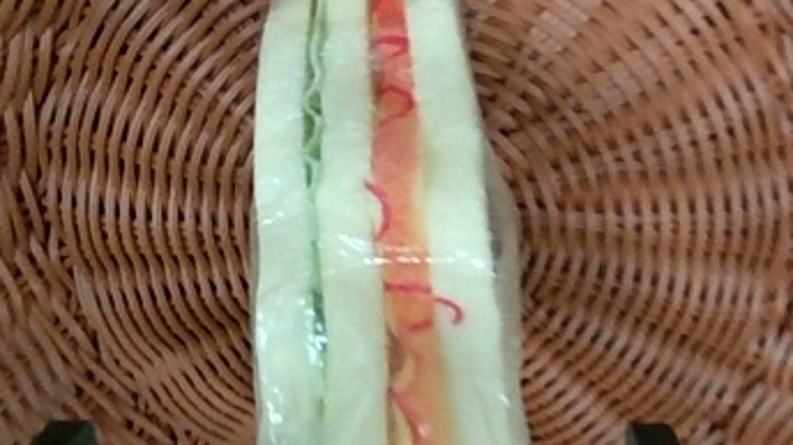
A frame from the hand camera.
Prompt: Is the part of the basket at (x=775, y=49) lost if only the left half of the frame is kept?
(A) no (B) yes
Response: (B) yes

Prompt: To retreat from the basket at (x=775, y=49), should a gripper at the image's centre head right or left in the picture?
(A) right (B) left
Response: (B) left

